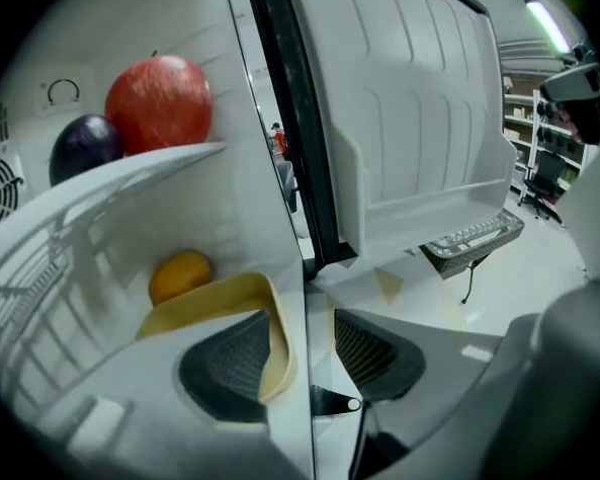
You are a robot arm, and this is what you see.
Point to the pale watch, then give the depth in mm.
not visible
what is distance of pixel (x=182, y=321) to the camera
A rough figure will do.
around 150 mm
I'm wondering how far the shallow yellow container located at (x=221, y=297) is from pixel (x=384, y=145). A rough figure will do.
around 256 mm
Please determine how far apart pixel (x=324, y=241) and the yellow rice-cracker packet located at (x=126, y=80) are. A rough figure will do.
yellow rice-cracker packet not found
